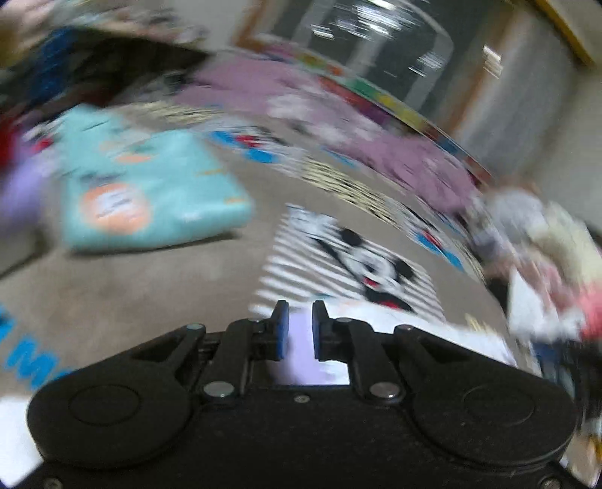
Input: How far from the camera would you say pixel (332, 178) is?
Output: Its depth is about 76.5 centimeters.
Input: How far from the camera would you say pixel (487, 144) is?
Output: Its depth is about 150.2 centimeters.
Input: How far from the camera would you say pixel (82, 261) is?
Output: Its depth is about 17.6 centimeters.
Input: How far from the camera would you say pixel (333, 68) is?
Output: Its depth is about 138.8 centimeters.
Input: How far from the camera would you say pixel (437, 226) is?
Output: Its depth is about 98.5 centimeters.
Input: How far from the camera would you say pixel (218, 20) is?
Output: Its depth is about 125.3 centimeters.
